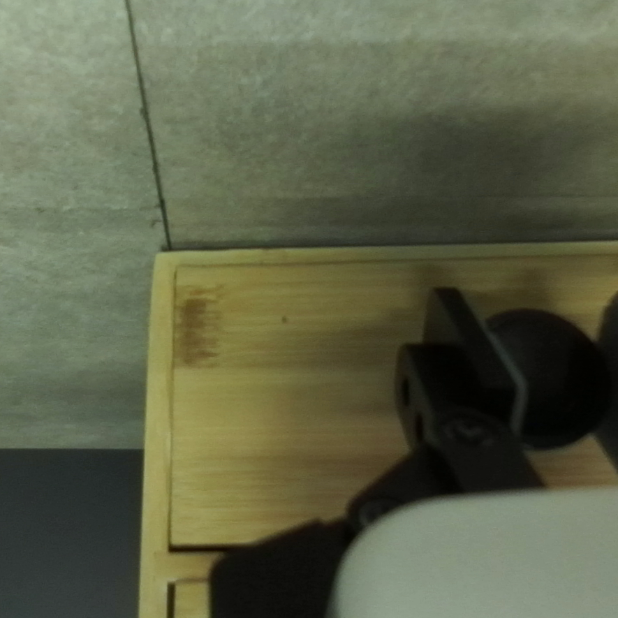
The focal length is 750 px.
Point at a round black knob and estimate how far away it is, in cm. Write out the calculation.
Location: (547, 378)
Edges: (536, 310), (573, 442)
Apparent size = sqrt((573 - 536)^2 + (442 - 310)^2) = 137 px
True size ≈ 2.8 cm
Depth = focal length * true size / apparent size = 750 * 2.8 / 137 = 15.3 cm
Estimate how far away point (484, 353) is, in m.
0.128
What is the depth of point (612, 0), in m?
0.121
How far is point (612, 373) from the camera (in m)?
0.150
